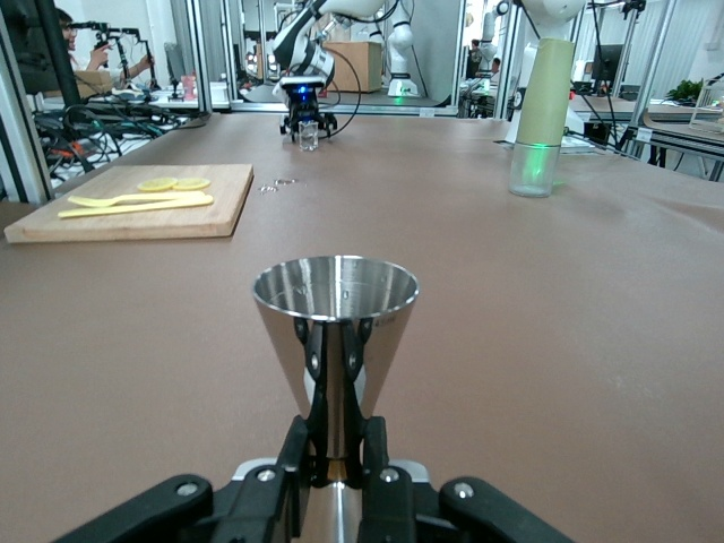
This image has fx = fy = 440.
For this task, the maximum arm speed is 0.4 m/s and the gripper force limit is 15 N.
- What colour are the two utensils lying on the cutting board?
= The two utensils are yellow.
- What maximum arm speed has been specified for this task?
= The specified maximum arm speed is 0.4 m/s.
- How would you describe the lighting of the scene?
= The scene is brightly and fairly evenly lit.
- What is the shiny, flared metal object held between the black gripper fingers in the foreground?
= It is a metal jigger.
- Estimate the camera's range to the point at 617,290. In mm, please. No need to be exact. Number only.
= 421
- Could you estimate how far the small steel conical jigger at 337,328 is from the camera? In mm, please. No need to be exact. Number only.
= 108
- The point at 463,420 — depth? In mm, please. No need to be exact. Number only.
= 260
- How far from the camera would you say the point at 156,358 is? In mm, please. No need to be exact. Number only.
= 305
